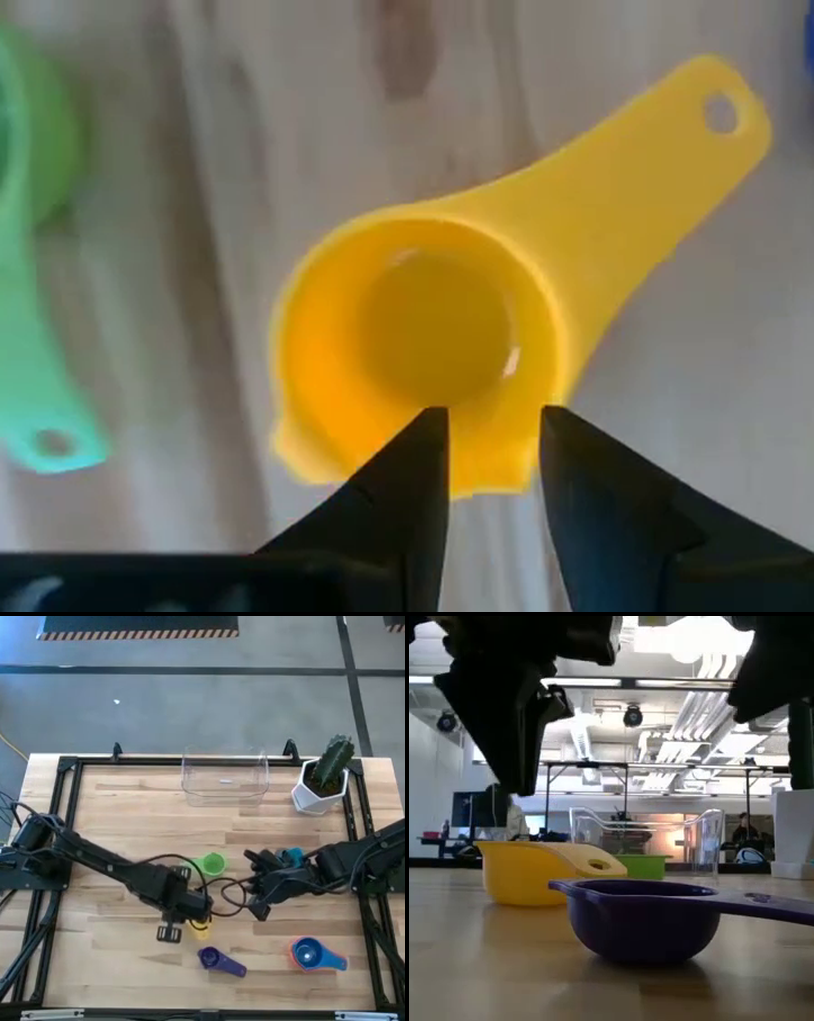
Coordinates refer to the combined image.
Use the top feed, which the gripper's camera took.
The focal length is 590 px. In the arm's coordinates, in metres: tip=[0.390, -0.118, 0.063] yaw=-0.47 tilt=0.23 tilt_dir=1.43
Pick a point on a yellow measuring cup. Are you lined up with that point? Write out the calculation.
Yellow measuring cup: at (425, 346)
Where the gripper would land: (499, 368)
Offset right in the picture ≈ -0.022 m
Offset up in the picture ≈ 0.006 m
Picture right, in the arm's axes = (cos(yaw), sin(yaw)) = (cos(-0.47), sin(-0.47)) = (0.892, -0.453)
Picture up, in the arm's axes = (-sin(yaw), cos(yaw)) = (0.453, 0.892)
Move = offset right × picture right + offset up × picture up = -0.022 × (0.892, -0.453) + 0.006 × (0.453, 0.892) = (-0.017, 0.015) m
Goal = tip + move = (0.390, -0.118) + (-0.017, 0.015) = (0.373, -0.103) m
Length of the move = √((-0.017)² + 0.015²) = 0.023 m
Lined up (within 0.02 m)? 0.023 ≥ 0.02, so no
